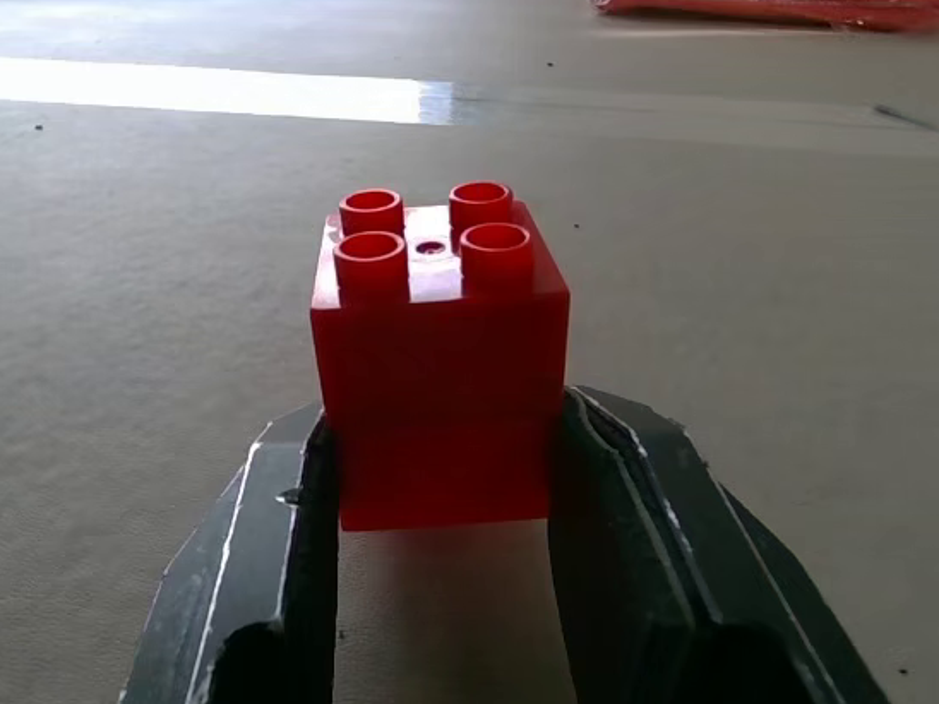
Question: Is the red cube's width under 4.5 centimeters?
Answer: Yep.

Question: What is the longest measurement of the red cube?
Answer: 4.5 centimeters.

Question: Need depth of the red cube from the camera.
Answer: 7.9 centimeters.

